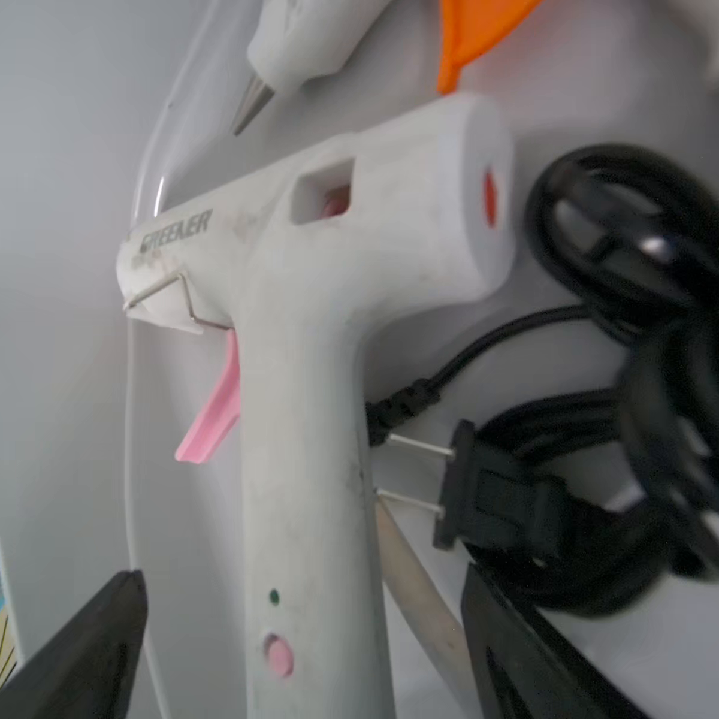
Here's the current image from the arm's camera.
I want to know how far the white glue gun at x=308, y=262 is from the camera. 9.8cm
Distance and direction, both horizontal and vertical, from the gripper's aim to the white glue gun at x=308, y=262? right by 0.1cm / up by 6.3cm
